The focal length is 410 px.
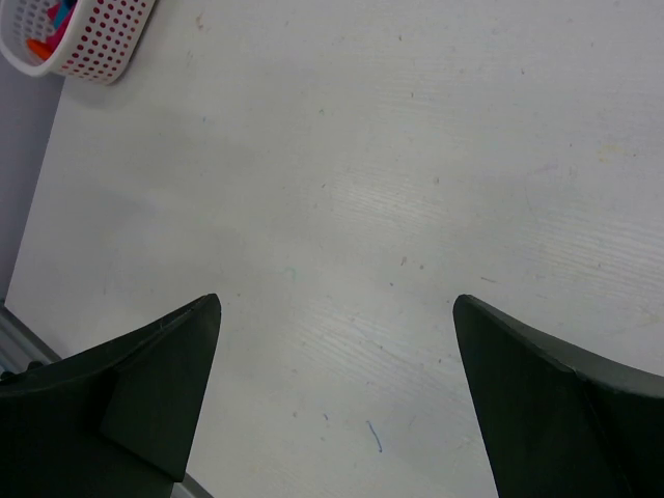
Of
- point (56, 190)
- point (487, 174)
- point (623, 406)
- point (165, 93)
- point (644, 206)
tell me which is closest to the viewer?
point (623, 406)

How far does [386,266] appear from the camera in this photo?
31.9 centimetres

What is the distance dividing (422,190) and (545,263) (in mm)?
101

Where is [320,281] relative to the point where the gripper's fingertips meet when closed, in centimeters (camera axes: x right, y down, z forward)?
(-1.6, 0.4, 19.9)

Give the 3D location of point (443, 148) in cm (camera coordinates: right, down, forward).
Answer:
(7.7, -8.0, 30.6)

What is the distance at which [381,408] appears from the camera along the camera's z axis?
0.308 m

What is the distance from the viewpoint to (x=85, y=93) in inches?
23.49

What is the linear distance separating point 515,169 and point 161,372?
257 mm

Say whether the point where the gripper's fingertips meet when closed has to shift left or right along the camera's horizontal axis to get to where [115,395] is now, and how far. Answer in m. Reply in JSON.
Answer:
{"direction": "left", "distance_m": 0.044}

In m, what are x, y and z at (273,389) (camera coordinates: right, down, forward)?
(-0.059, 0.119, 0.361)

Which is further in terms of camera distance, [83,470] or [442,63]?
[442,63]

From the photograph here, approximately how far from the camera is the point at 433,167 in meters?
0.308

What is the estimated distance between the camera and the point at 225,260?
409mm

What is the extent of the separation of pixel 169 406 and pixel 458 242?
231mm

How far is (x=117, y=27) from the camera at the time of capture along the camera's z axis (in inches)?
19.14

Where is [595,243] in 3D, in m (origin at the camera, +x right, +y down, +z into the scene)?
(0.156, -0.008, 0.248)

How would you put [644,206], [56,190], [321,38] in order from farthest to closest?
[56,190], [321,38], [644,206]

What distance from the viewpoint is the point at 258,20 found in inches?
16.72

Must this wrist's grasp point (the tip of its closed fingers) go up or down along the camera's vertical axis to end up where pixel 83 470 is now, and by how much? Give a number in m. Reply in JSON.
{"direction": "down", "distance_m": 0.020}

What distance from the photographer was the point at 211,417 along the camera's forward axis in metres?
0.396

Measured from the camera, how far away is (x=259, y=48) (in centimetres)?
41.9

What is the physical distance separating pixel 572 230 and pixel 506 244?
1.57 inches

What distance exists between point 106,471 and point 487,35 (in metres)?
0.337

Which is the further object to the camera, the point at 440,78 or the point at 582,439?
the point at 440,78

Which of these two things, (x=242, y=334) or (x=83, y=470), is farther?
(x=242, y=334)

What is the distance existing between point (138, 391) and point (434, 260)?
0.240m

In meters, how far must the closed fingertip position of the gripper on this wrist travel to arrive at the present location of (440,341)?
0.165
